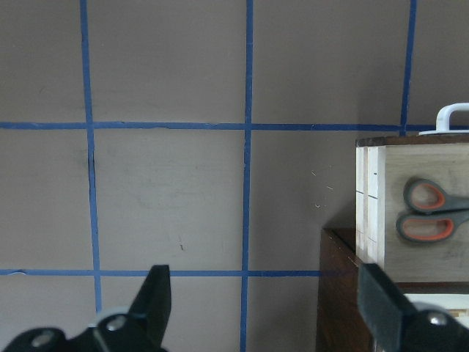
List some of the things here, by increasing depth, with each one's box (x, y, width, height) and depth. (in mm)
- wooden drawer box: [356, 136, 113, 146]; 372 mm
- gray and orange scissors: [396, 179, 73, 64]; 406 mm

